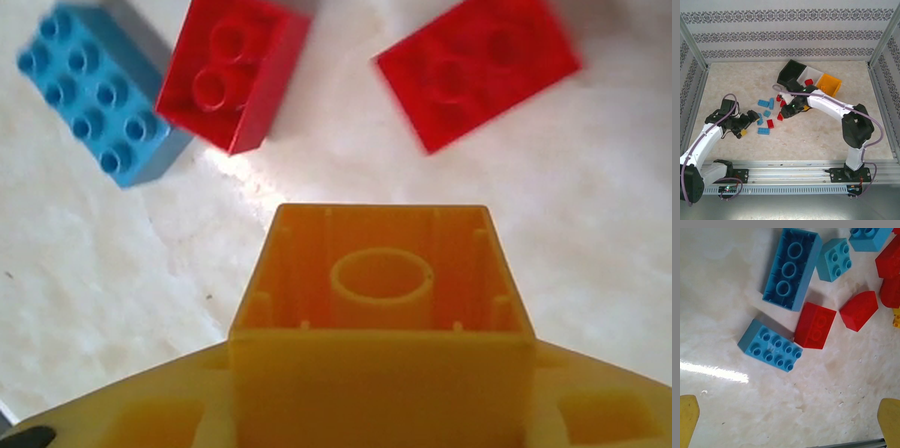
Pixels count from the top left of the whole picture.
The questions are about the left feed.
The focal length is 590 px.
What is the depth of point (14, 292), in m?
0.25
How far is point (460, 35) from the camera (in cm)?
15.8
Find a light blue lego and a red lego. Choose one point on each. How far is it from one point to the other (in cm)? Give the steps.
Light blue lego: pixel (102, 93), depth ≈ 19.9 cm
Red lego: pixel (232, 61), depth ≈ 18.1 cm
Offset across the image ≈ 4.9 cm
Depth offset = 19.9 - 18.1 = 1.8 cm
Straight-line distance = sqrt(offset across the image^2 + depth offset^2) = sqrt(4.9^2 + 1.8^2) = 5.2 cm
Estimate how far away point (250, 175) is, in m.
0.21
